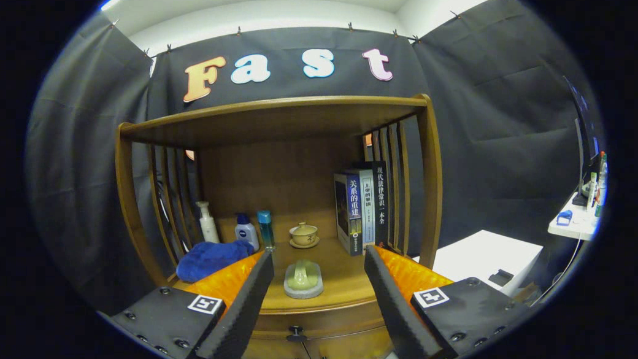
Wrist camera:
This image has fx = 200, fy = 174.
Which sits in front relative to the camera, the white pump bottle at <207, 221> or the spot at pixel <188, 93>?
The white pump bottle at <207, 221>.
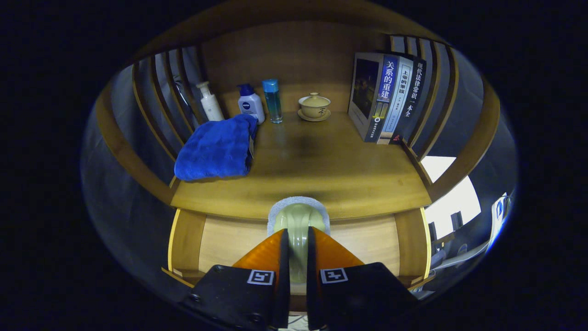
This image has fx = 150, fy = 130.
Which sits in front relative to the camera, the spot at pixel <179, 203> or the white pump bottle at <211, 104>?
The spot at pixel <179, 203>.
